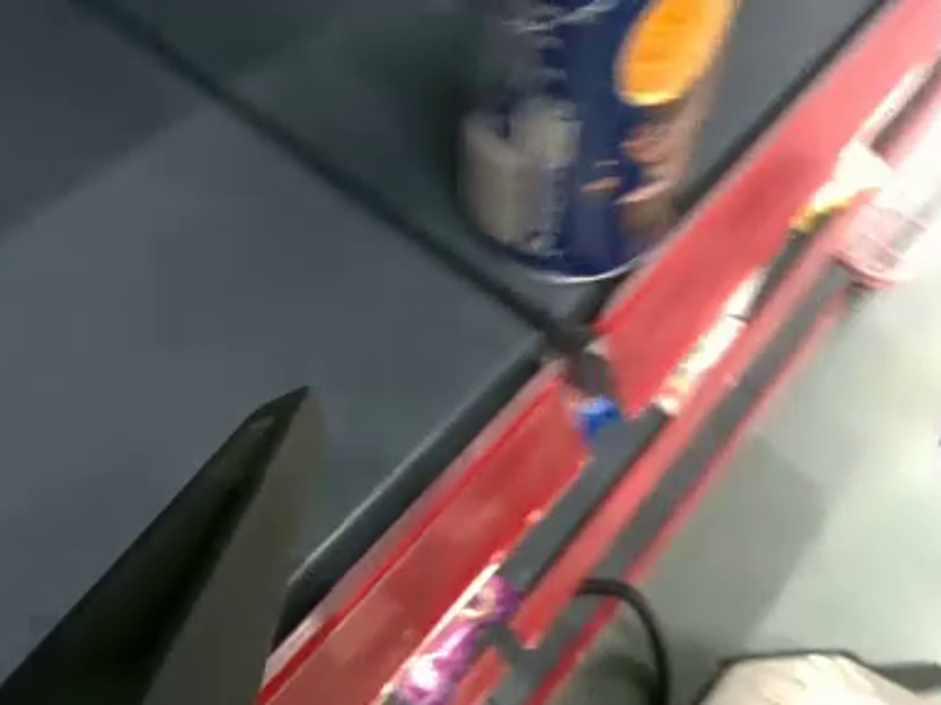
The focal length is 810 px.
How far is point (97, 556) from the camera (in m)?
0.194
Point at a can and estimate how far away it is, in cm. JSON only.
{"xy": [598, 65], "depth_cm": 17.7}
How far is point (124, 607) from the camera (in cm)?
8.3
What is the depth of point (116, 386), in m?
0.213
